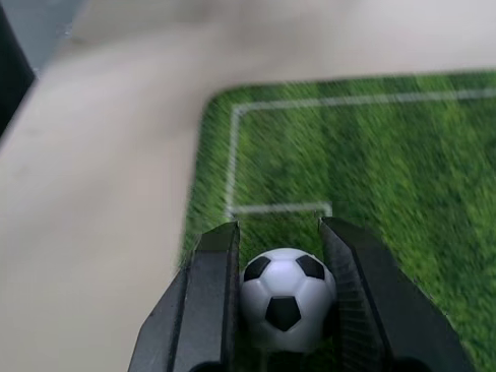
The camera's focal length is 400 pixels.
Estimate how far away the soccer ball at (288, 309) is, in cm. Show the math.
True span ≈ 2.1 cm
Edge pixels: (288, 248), (288, 350)
Apparent span = 350 − 248 = 102 px
Distance = focal length × true span / apparent span = 400 × 2.1 / 102 = 8.2 cm
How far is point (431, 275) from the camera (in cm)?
10.1
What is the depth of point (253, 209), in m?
0.119
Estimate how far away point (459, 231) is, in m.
0.108
